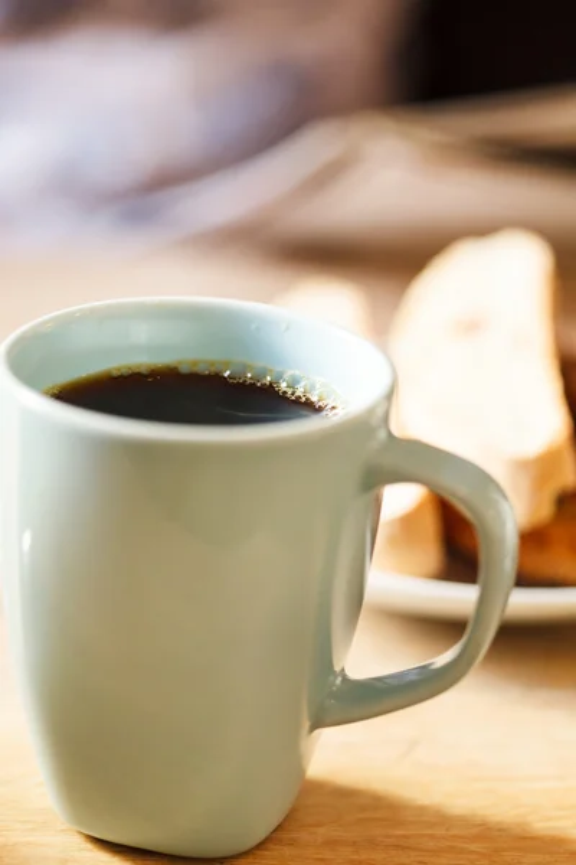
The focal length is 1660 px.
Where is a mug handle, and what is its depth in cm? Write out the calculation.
Pixel: (490, 580)
Opposite edges: (401, 707), (473, 464)
Size in the image = sqrt((473 - 401)^2 + (707 - 464)^2) = 253 px
True size: about 5.6 cm
Depth = focal length * true size / size in the image = 1660 * 5.6 / 253 = 36.7 cm
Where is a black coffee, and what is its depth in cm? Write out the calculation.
Pixel: (190, 397)
Opposite edges: (49, 388), (331, 405)
Size in the image = sqrt((331 - 49)^2 + (405 - 388)^2) = 283 px
True size: about 6.7 cm
Depth = focal length * true size / size in the image = 1660 * 6.7 / 283 = 39.3 cm
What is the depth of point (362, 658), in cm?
47.1
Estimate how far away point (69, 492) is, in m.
0.346
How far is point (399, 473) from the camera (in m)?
0.362
